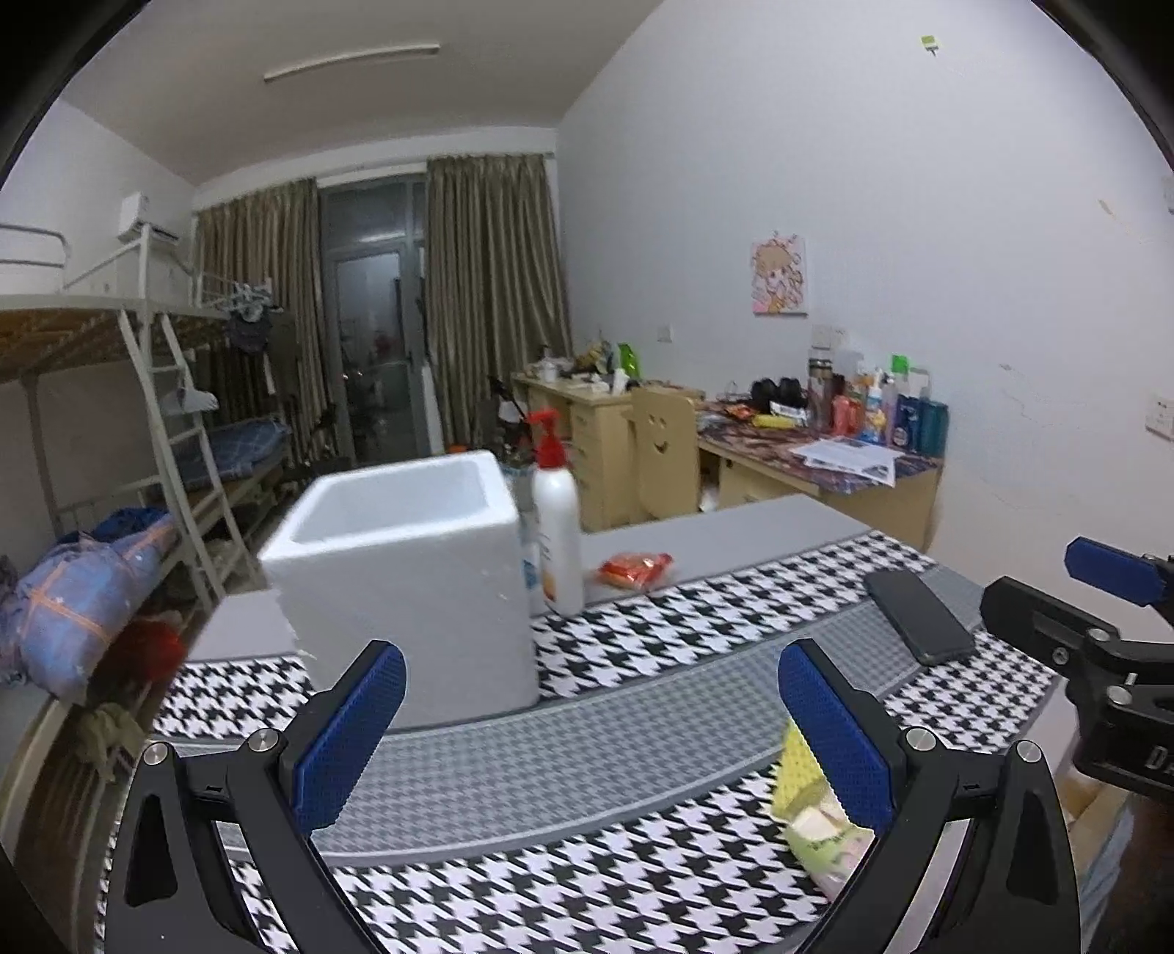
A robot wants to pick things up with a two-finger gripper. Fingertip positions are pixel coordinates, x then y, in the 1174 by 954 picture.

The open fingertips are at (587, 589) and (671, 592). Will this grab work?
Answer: No

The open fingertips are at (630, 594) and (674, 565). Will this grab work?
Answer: Yes

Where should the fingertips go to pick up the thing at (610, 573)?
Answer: [[591, 575], [672, 578]]

